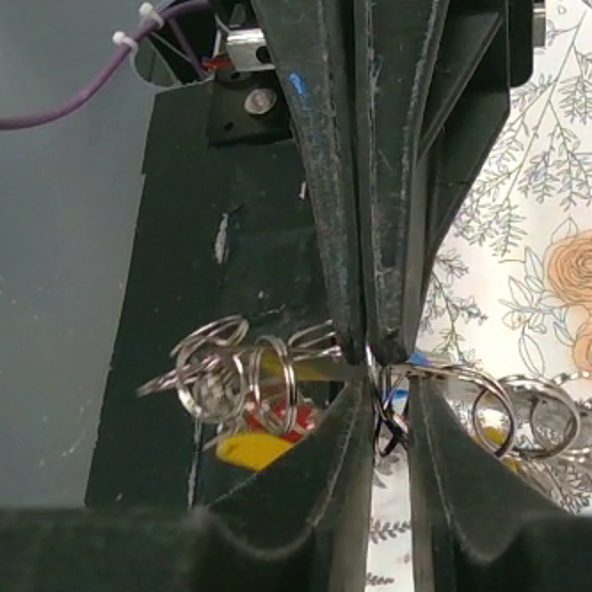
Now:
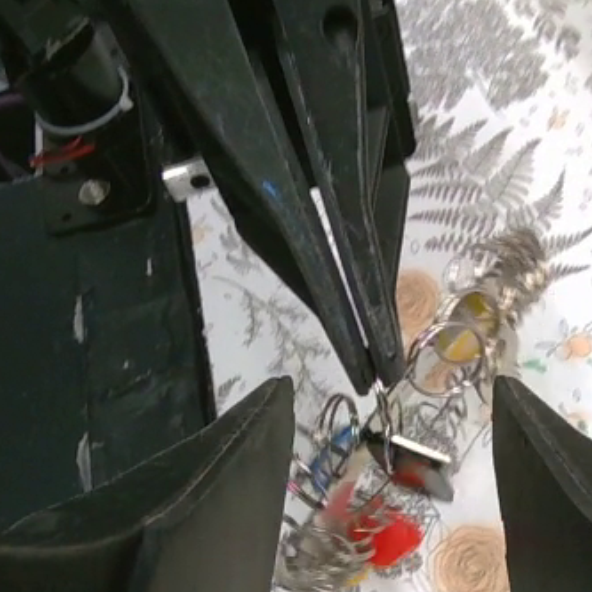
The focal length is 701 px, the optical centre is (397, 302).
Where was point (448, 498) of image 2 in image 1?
out of view
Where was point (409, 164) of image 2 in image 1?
out of view
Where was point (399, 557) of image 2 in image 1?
hidden
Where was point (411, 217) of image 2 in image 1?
out of view
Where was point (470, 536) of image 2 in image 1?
out of view
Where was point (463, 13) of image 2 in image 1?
out of view
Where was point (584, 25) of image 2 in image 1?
out of view
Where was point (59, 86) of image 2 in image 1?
out of view
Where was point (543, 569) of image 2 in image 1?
on the gripper
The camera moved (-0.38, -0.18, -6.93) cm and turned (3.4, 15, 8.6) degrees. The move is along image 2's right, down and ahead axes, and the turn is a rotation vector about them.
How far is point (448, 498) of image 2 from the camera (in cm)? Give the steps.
In image 1: out of view, so can't triangulate
Depth ≈ 34.1 cm
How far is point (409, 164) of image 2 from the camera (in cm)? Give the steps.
In image 1: out of view, so can't triangulate
Depth ≈ 44.1 cm
